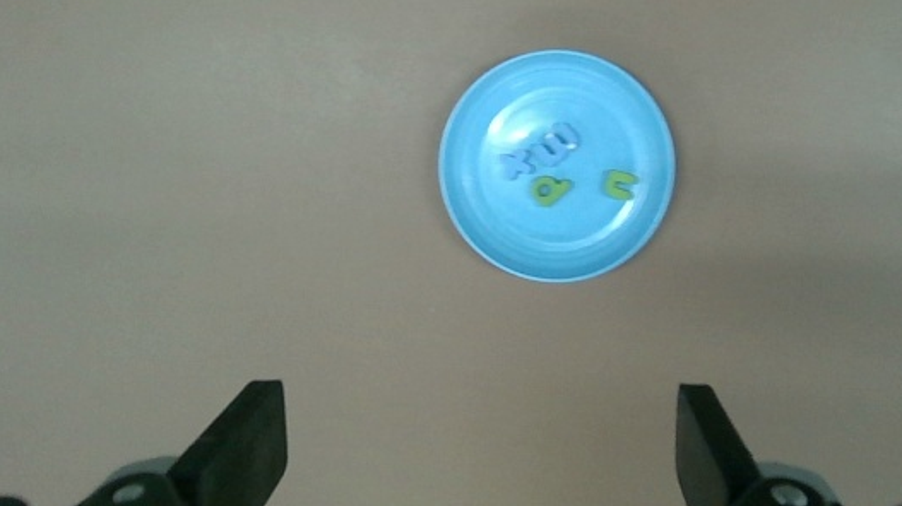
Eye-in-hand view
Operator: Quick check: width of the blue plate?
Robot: Roughly 8.0 in
